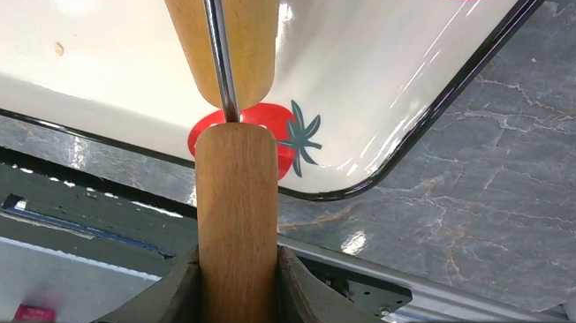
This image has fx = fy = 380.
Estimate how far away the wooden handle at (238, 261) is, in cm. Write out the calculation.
Actual size ≈ 2.4 cm
Edges: (200, 262), (276, 261)
Size in pixels = √((276 - 200)² + (262 - 261)²) = 76 px
Distance from the camera = focal length · actual size / size in pixels = 380 · 2.4 / 76 = 12.0 cm
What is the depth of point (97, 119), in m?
0.25
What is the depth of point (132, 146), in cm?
26.0
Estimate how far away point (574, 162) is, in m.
0.25
